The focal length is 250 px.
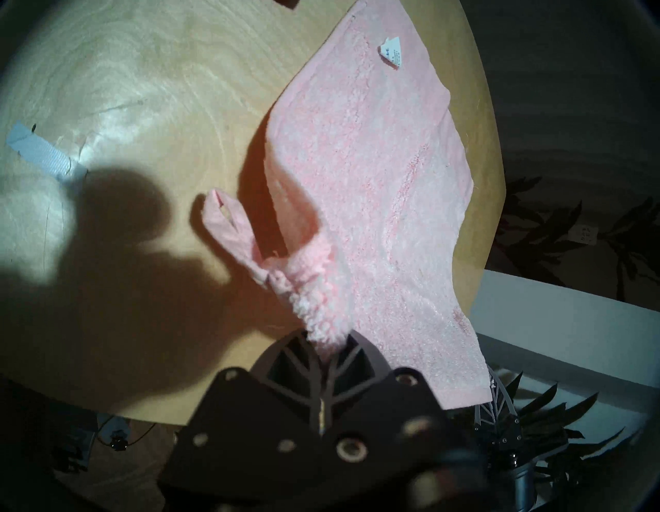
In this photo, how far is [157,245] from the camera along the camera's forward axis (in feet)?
0.382

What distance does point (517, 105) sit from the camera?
2.680ft

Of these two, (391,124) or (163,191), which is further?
(391,124)

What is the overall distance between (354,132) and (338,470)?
19.7cm

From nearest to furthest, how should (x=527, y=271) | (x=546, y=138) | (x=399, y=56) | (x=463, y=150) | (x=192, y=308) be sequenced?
(x=192, y=308)
(x=399, y=56)
(x=463, y=150)
(x=546, y=138)
(x=527, y=271)

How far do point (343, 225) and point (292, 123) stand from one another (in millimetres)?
78

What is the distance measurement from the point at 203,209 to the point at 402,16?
26.0 cm

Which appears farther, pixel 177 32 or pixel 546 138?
pixel 546 138

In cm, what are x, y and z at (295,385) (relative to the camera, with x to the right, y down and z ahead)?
(-1.1, 4.6, 8.6)

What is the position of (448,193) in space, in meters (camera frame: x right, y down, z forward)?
(0.165, -0.082, 0.326)

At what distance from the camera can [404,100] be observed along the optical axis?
8.81 inches

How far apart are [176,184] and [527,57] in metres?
1.104

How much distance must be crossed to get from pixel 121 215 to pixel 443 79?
13.95 inches

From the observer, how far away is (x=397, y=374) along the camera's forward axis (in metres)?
0.078

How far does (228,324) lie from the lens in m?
0.151

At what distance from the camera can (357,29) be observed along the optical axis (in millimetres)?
170

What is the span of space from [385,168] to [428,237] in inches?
4.58

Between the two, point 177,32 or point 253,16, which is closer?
point 177,32

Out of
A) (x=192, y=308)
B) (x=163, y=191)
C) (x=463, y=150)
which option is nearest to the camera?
(x=163, y=191)

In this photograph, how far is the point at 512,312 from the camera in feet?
2.222

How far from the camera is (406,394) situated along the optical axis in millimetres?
67

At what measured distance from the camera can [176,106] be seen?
109mm

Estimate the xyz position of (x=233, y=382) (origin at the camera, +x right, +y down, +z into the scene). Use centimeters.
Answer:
(-2.8, 3.9, 7.3)
